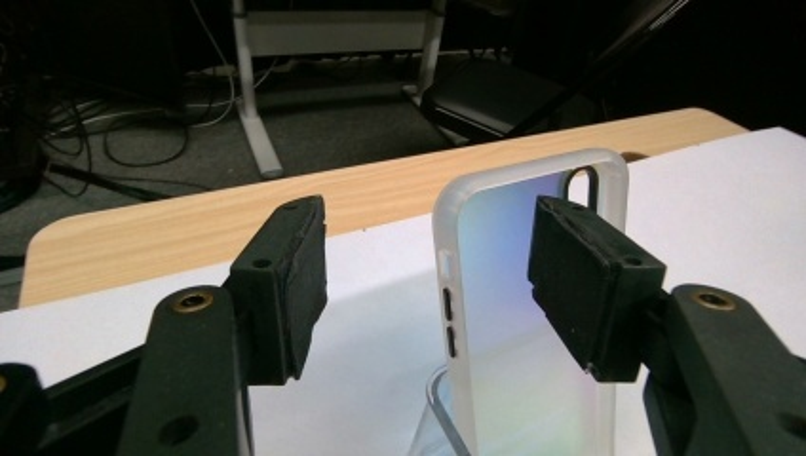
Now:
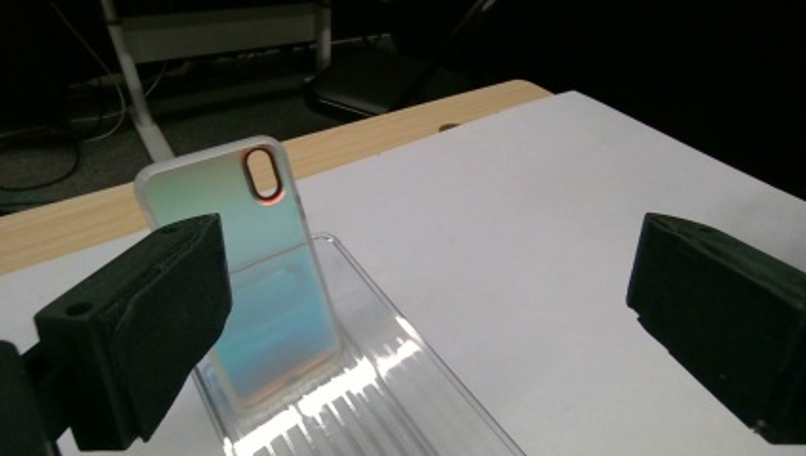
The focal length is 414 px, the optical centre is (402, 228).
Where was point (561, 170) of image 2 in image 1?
[805, 229]
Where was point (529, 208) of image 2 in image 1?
[781, 277]
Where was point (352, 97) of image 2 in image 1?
[475, 111]
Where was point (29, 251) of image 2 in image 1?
[176, 249]
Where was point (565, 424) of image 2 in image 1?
out of view
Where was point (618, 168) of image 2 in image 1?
out of view
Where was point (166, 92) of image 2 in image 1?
[270, 86]
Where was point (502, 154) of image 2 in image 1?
[719, 199]
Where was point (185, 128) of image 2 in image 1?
[285, 123]
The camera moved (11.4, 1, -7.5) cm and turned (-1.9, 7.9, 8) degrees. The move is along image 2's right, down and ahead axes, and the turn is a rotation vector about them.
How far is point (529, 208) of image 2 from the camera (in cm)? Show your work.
Match in image 1: (781, 277)
Lens distortion: small
Without the rotation = (781, 277) rotated by (1.9, -7.9, -8) degrees = (689, 215)
Parallax in x = 689 - 529 = 160 px
Pixels from centre = 689 - 402 = 287 px
Depth = (focal length * move right - pixels from centre * move ahead) / parallax = (414 * 11.4 - 287 * (-7.5)) / 160 = (4719.6 - (-2152.5)) / 160 = 6872.1 / 160 = 43.0 cm
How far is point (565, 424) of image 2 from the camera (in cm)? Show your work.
Match in image 1: out of view, so can't triangulate
Depth ~ 26.0 cm
